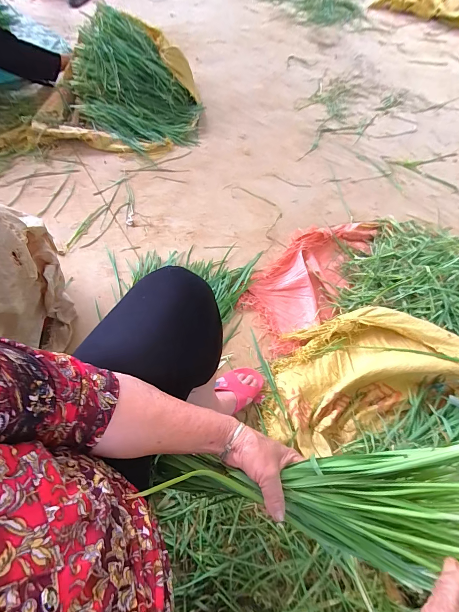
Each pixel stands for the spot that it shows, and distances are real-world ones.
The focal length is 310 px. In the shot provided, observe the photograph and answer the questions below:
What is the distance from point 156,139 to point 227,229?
0.631 m

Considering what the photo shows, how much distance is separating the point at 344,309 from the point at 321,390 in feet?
0.895

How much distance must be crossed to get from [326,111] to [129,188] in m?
1.062

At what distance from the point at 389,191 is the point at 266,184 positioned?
0.497 metres

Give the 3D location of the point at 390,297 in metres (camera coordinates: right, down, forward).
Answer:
(0.454, -0.009, 0.979)

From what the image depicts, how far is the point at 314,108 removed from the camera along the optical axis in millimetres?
1719

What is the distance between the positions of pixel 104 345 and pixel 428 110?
6.878 feet

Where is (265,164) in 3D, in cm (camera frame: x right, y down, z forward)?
(13.1, -56.6, 139.3)

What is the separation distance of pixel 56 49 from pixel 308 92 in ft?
5.378

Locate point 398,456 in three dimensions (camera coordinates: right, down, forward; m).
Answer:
(0.167, 0.156, 0.322)

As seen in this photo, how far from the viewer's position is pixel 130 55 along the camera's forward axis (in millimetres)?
1554

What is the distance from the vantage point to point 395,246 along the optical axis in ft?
3.831

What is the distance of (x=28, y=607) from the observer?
0.495 feet

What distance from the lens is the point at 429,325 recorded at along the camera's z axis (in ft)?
2.865

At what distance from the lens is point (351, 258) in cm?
117.3

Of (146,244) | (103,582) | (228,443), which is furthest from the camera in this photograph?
(146,244)

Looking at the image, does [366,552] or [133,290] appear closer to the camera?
[366,552]

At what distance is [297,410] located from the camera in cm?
76.8

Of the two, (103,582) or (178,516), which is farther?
(178,516)

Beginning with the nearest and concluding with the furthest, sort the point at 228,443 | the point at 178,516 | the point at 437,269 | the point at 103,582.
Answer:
1. the point at 103,582
2. the point at 228,443
3. the point at 178,516
4. the point at 437,269

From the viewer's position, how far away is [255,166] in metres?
1.382

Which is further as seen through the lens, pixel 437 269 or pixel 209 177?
pixel 209 177

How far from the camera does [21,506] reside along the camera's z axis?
180mm
